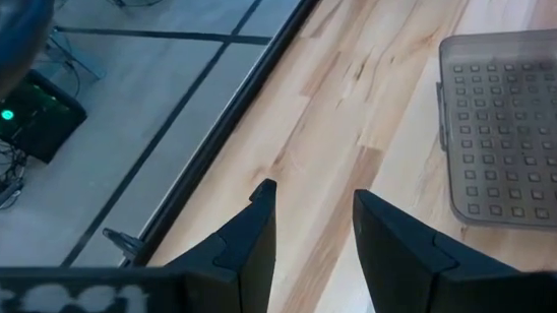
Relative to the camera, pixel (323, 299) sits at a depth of 12.4 in.
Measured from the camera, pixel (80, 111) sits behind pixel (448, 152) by 83.5 in.
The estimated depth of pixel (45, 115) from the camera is 90.8 in.
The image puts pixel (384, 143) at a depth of 14.8 in.
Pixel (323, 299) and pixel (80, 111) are 104.6 in apart.
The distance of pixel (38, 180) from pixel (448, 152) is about 105.2 in.
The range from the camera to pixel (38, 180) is 89.9 in.
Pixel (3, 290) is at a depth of 1.4 in.
